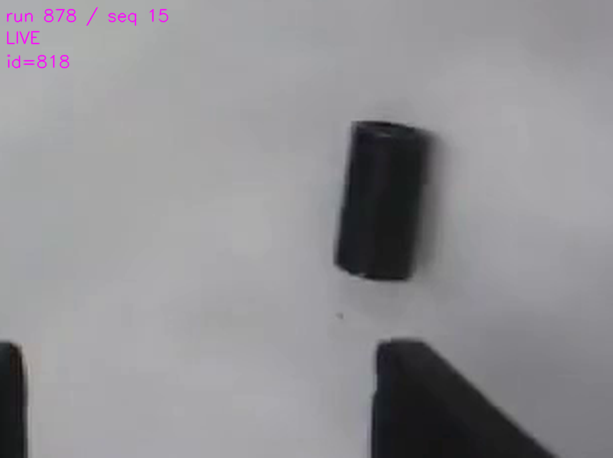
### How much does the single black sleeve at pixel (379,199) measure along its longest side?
about 37 mm

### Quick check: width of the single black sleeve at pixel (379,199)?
about 22 mm

